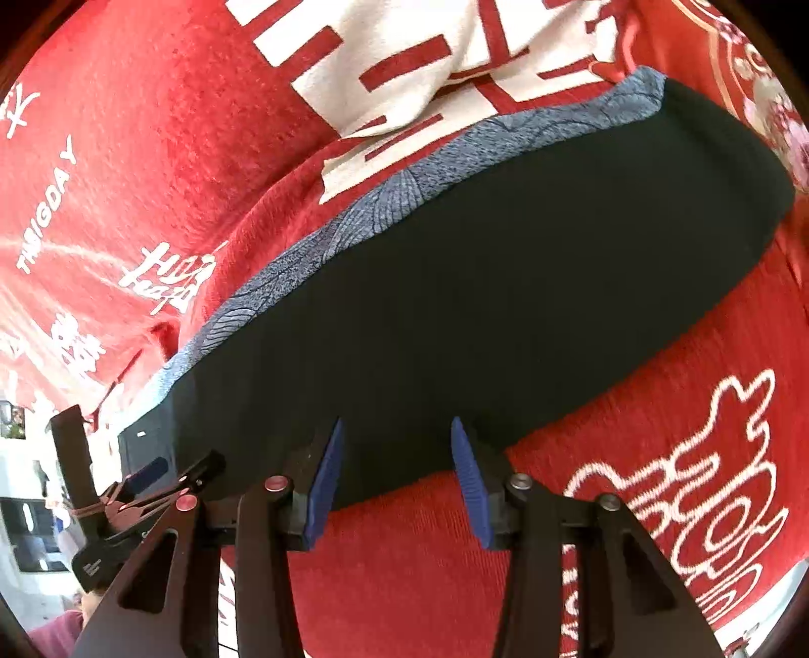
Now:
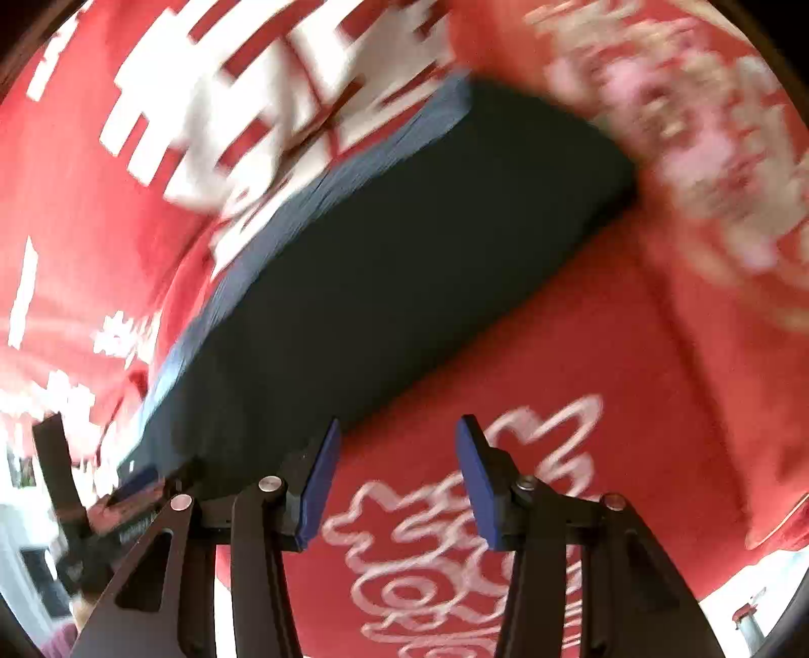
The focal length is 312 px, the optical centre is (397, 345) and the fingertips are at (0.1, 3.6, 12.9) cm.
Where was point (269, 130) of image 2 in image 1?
[440, 57]
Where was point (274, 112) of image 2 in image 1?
[453, 40]
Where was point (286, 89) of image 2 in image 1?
[472, 21]
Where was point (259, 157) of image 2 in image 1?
[415, 82]
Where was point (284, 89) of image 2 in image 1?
[470, 22]
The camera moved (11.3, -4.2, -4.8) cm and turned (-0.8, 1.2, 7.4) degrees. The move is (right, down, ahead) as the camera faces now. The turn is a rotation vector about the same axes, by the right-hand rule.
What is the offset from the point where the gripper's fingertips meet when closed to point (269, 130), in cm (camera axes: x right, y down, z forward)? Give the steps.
Match in image 1: (440, 57)
Lens distortion: too large to triangulate
Estimated depth ≈ 20.7 cm
Right of the camera ≈ -11.2 cm
Down from the camera ≈ -18.7 cm
Offset = (right, down, depth) - fingertips = (-11.2, -18.7, 20.7) - (0.1, 3.6, 12.9) = (-11.3, -22.3, 7.8) cm
Would the fingertips close on that exact spot? no
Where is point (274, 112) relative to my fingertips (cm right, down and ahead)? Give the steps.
Match in image 1: (453, 40)
Lens distortion: too large to triangulate
Estimated depth ≈ 19.3 cm
Right of the camera ≈ -10.4 cm
Down from the camera ≈ -19.7 cm
Offset = (right, down, depth) - fingertips = (-10.4, -19.7, 19.3) - (0.1, 3.6, 12.9) = (-10.5, -23.3, 6.4) cm
Would the fingertips close on that exact spot? no
